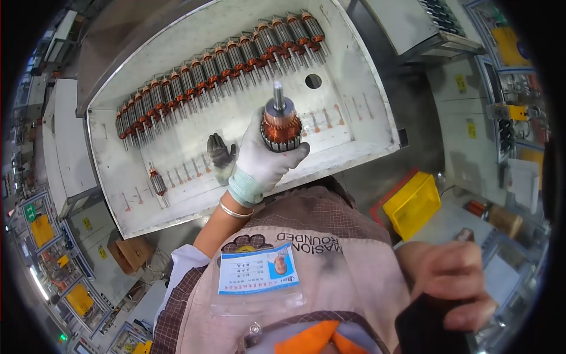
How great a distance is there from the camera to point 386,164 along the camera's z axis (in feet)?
4.273

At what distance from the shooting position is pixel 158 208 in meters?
0.795

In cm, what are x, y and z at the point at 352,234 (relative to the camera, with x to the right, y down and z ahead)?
(10.4, 7.6, 24.2)

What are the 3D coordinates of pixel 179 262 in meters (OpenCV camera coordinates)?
(-0.160, 0.128, 0.235)

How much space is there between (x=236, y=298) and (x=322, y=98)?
731 millimetres

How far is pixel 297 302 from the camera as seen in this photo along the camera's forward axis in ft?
0.465

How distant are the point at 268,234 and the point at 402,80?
1788mm

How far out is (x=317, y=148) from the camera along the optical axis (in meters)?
0.725

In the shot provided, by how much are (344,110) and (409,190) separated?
115.0 cm

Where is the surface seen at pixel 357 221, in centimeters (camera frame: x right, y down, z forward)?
(12.0, 6.2, 26.4)

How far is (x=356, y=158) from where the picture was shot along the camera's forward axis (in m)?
0.417

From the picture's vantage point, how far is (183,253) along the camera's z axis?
262mm

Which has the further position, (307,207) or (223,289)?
(307,207)

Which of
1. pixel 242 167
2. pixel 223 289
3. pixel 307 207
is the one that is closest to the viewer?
pixel 223 289

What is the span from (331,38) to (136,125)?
0.866 meters

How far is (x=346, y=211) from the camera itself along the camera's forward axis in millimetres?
287

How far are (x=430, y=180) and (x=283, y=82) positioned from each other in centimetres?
151.5

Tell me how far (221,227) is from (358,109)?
1.843 feet

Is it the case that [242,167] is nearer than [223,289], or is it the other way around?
[223,289]

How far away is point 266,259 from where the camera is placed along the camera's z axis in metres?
0.193

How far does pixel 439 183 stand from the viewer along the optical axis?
146.6cm

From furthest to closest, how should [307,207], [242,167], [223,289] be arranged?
1. [307,207]
2. [242,167]
3. [223,289]
